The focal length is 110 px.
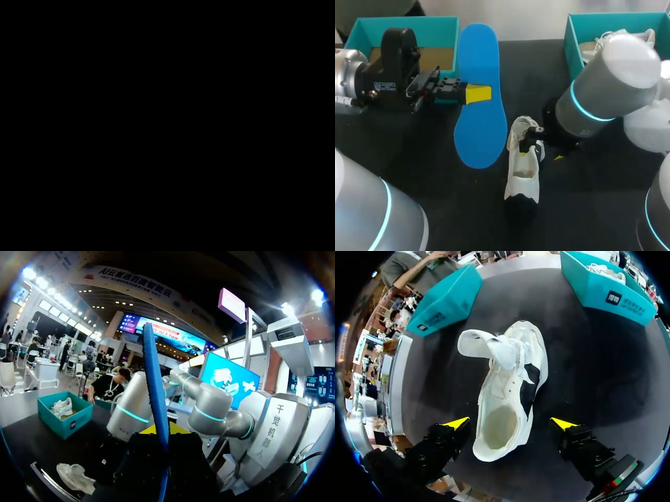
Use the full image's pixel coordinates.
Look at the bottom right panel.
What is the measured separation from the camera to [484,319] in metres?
0.326

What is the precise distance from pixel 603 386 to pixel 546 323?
22.3cm

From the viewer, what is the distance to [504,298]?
32.2 cm

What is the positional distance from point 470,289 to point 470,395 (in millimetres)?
428

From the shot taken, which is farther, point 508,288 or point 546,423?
point 508,288

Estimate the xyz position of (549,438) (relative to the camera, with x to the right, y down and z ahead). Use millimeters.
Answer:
(89, 133, 213)

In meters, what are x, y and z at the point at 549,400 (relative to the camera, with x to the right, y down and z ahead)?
(0.087, 0.046, 0.230)

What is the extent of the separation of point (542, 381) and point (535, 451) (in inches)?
6.64

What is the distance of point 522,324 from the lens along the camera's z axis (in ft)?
0.733

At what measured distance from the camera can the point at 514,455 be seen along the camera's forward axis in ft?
0.745

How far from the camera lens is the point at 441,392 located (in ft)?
1.076

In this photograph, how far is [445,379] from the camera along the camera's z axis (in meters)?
0.332

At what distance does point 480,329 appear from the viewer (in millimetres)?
323

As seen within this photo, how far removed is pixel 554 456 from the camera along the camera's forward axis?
0.199m

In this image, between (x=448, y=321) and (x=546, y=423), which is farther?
(x=448, y=321)

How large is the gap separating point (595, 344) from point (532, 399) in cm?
22.8

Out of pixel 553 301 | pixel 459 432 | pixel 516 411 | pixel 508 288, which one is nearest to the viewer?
pixel 459 432

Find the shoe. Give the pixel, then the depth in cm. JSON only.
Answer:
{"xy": [511, 382], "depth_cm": 15.4}
